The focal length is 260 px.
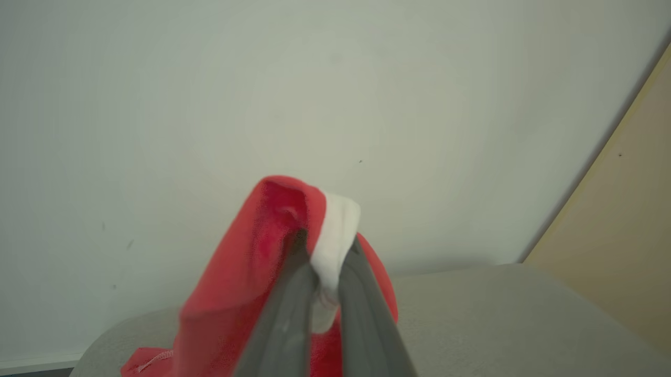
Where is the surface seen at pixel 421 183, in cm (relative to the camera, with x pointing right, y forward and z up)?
(16.6, 48.6, 4.9)

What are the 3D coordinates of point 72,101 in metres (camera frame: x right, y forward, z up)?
(-0.298, 0.270, 0.122)

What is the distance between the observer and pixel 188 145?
325 mm

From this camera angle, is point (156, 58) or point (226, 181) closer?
point (156, 58)

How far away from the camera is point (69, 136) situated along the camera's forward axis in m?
0.286

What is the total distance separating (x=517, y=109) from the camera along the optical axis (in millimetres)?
444

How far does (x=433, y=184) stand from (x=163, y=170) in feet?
1.484

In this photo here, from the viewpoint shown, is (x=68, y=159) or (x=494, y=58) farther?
(x=494, y=58)

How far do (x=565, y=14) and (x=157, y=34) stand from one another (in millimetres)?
577

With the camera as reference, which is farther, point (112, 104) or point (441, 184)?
point (441, 184)

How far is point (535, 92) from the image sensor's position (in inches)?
17.14

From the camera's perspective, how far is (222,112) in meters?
0.314

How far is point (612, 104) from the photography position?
503 mm

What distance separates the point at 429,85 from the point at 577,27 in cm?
27.8

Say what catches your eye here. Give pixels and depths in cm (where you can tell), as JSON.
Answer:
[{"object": "seat", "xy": [498, 314], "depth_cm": 40.0}, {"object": "clothing", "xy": [236, 293]}]

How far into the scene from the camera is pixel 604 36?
15.90 inches

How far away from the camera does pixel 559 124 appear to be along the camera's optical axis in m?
0.491

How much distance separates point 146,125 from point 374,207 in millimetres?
372
